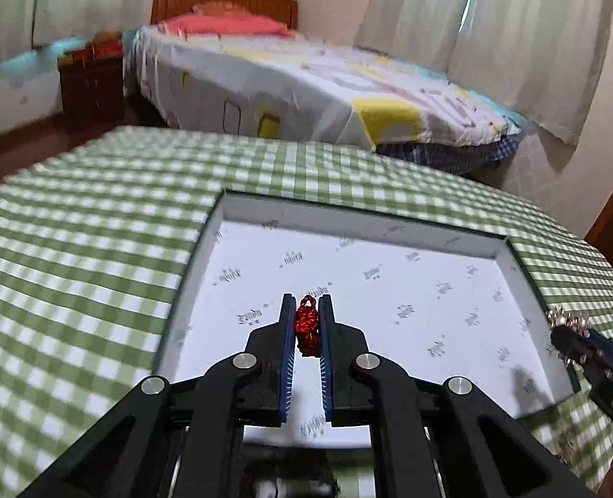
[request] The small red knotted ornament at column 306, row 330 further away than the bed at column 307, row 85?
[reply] Nope
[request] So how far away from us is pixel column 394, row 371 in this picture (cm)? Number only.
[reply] 7.1
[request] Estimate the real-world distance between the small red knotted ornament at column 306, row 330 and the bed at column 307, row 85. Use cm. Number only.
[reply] 54.9
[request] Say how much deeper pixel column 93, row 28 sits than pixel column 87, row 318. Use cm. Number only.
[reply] 98.4
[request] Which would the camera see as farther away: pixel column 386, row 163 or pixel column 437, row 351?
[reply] pixel column 386, row 163
